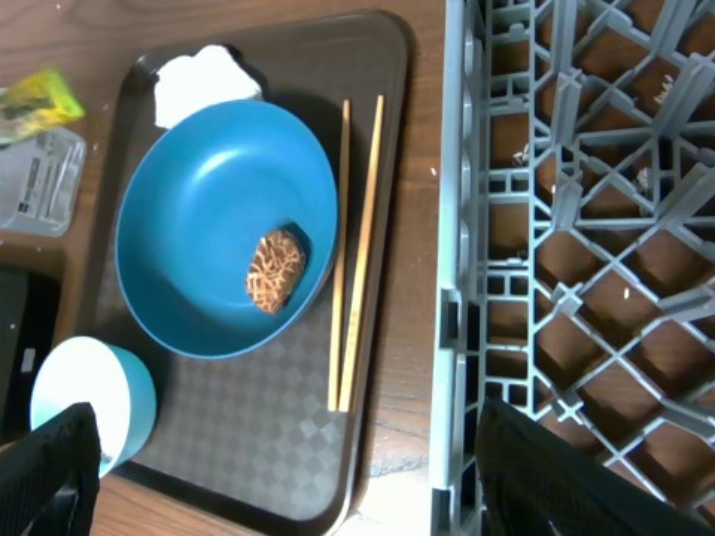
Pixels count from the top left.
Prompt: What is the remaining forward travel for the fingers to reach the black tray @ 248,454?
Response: 21.2 centimetres

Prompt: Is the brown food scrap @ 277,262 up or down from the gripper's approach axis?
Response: down

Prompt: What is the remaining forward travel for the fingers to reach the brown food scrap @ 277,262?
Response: 26.3 centimetres

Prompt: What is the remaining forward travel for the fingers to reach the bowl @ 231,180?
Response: 34.6 centimetres

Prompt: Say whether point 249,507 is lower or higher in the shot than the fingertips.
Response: lower

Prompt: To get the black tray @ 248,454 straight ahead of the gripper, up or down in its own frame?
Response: down

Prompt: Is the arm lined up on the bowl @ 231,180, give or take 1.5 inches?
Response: no

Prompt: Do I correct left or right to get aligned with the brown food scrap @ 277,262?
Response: left

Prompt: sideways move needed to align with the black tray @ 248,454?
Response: left 3.6 centimetres

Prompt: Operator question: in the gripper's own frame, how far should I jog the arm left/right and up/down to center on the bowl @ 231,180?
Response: left 5.6 centimetres and down 3.8 centimetres

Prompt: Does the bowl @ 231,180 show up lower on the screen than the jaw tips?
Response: no

